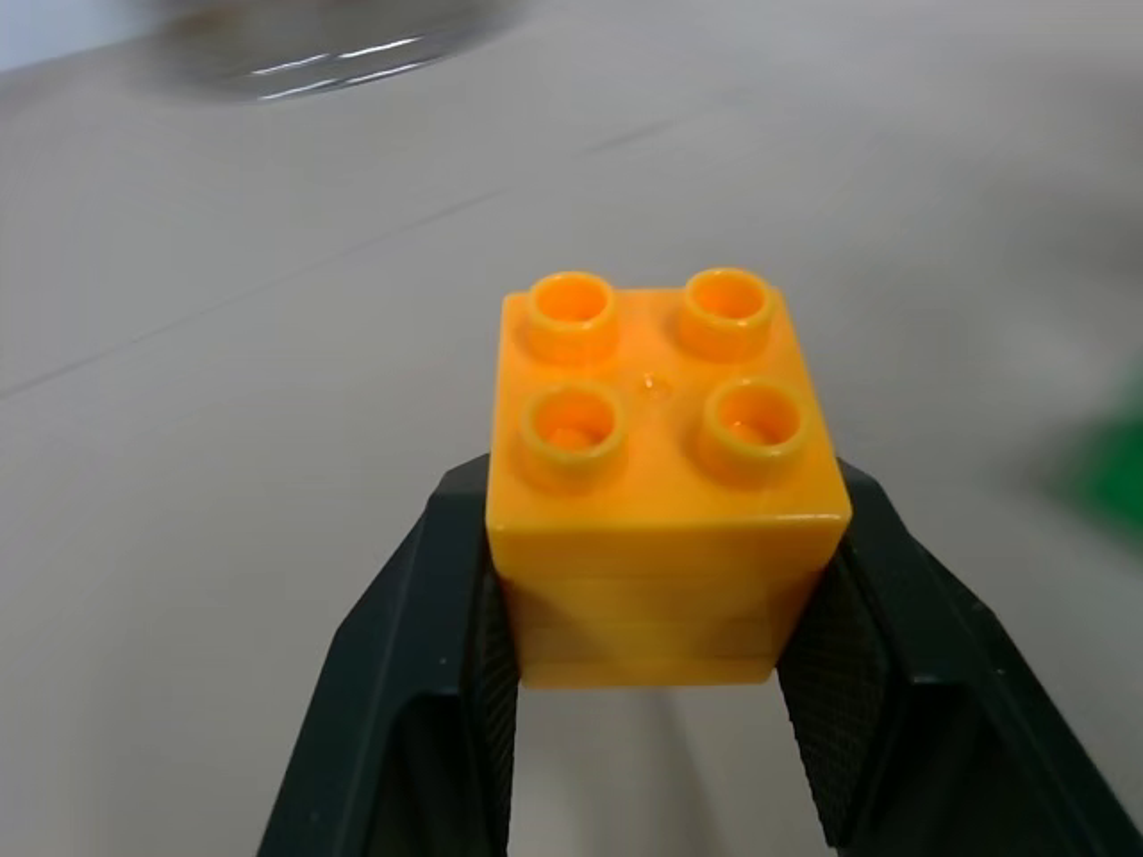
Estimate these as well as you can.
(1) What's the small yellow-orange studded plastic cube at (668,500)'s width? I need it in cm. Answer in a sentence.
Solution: The breadth of the small yellow-orange studded plastic cube at (668,500) is about 3.3 centimetres.
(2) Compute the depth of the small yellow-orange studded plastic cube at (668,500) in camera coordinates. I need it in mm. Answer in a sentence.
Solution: From the lens, the small yellow-orange studded plastic cube at (668,500) is about 66 millimetres away.
